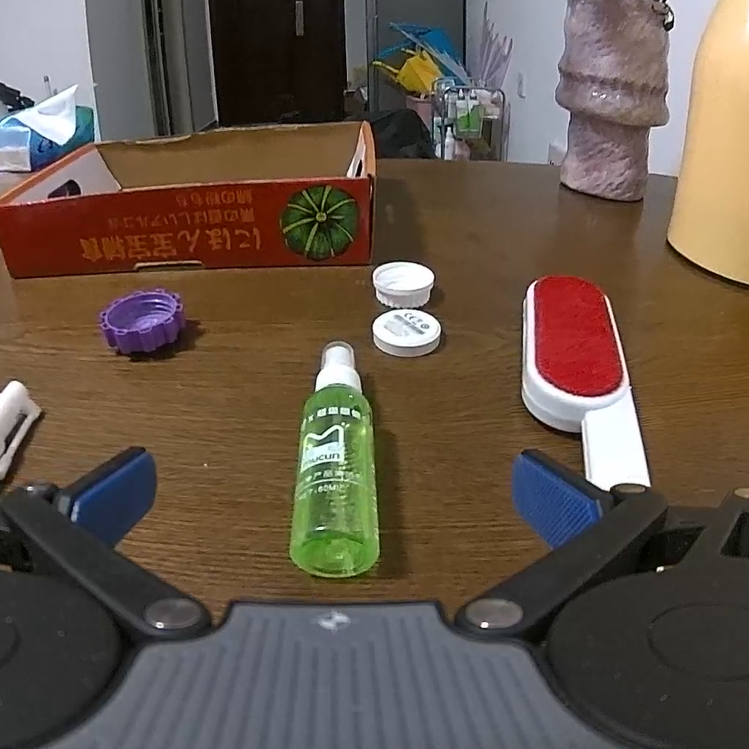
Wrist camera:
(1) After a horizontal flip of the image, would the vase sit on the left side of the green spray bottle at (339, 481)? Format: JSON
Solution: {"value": "yes"}
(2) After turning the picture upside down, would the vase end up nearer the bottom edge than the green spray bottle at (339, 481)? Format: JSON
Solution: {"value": "yes"}
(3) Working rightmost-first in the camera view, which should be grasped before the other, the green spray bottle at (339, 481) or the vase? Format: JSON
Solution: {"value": "the vase"}
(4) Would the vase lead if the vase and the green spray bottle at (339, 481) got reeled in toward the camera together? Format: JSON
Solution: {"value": "no"}
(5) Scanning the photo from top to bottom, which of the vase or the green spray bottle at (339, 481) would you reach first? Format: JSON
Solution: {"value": "the vase"}
